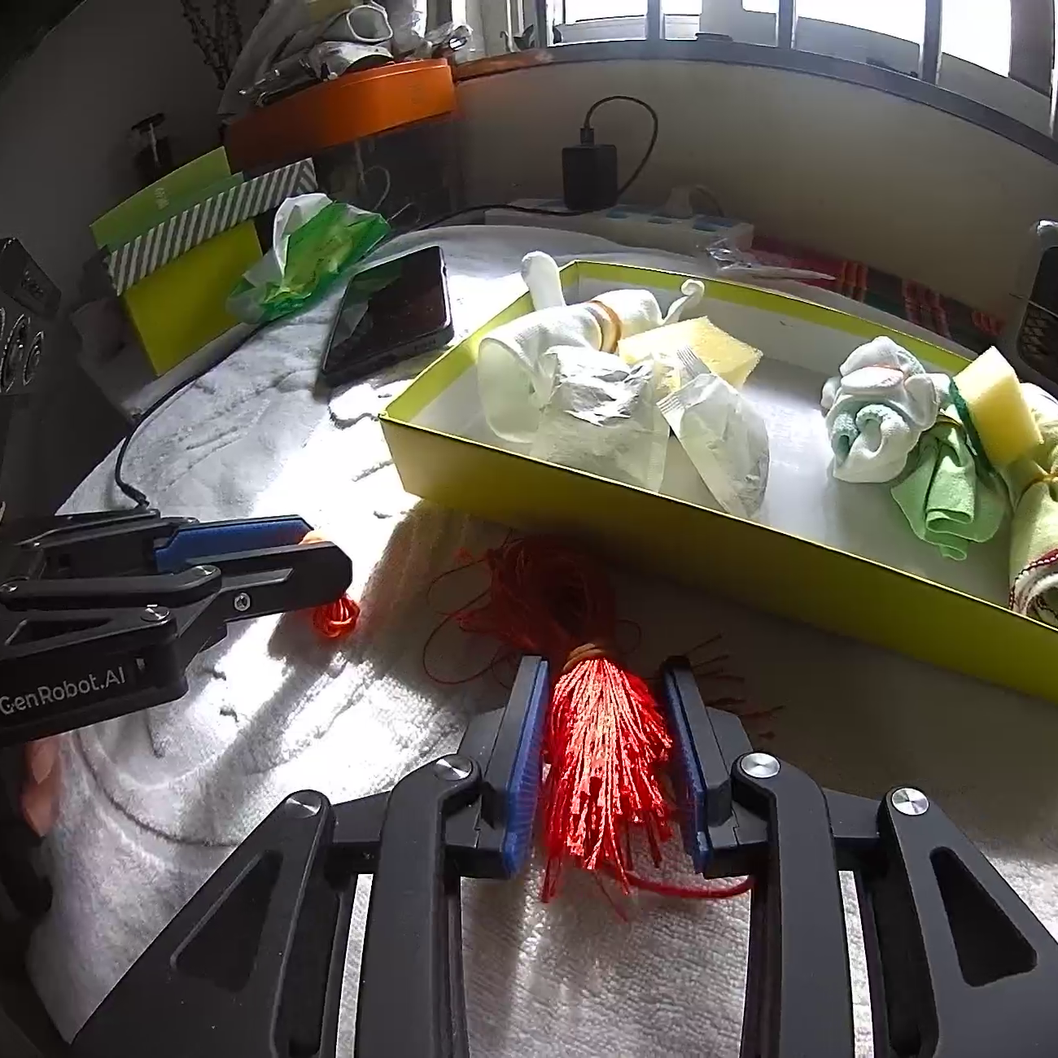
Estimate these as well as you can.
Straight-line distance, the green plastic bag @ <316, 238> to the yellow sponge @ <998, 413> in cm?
47.5 cm
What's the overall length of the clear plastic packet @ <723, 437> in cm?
4.6 cm
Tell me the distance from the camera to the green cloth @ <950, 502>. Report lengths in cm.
13.7 cm
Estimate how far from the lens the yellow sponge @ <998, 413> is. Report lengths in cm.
13.0 cm
